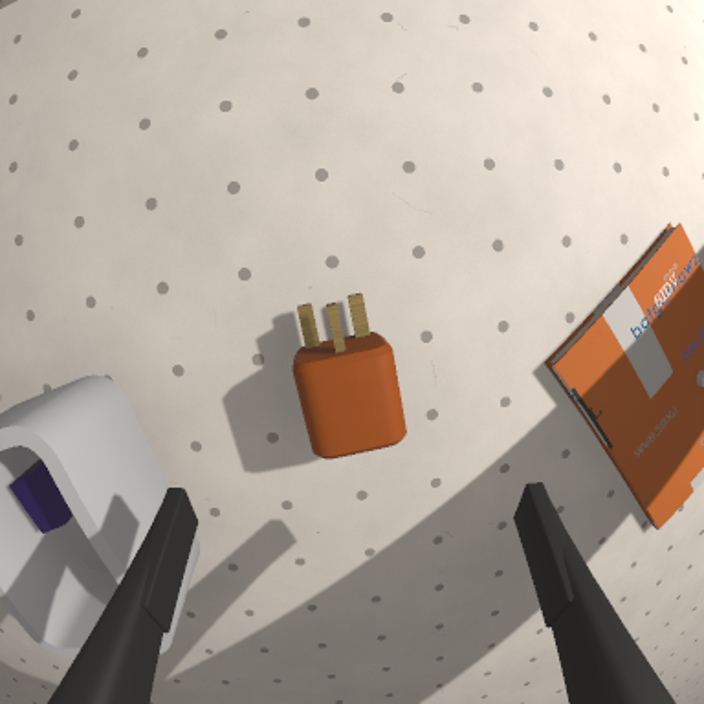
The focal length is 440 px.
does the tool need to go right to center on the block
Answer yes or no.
No
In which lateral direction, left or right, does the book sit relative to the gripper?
From what I can see, right.
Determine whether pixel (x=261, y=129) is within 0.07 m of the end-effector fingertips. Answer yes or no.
No
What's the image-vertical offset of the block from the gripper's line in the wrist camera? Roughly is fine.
Just 0.04 m down.
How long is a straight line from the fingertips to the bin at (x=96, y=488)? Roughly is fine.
Roughly 0.10 m.
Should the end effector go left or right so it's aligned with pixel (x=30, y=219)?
From what I can see, left.
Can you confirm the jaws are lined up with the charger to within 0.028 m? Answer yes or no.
Yes
